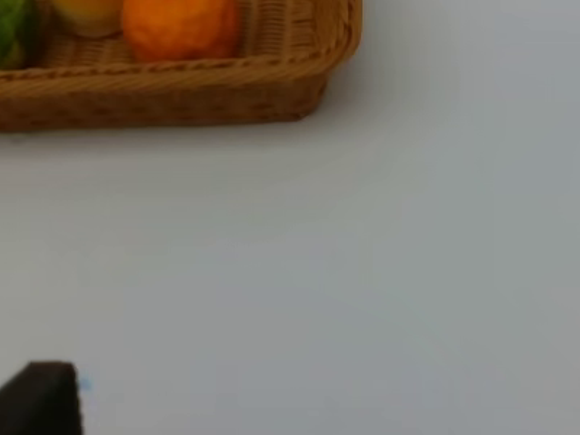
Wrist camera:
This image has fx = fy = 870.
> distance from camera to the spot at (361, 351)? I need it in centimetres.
Around 43.4 cm.
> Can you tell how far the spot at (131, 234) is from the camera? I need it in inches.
Around 19.7 in.
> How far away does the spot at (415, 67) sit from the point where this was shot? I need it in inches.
Around 22.7 in.
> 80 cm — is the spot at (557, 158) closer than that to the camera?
Yep.
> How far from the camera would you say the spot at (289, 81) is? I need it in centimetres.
Around 48.8 cm.
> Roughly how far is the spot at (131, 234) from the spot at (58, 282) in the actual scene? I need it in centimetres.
Around 4.7 cm.
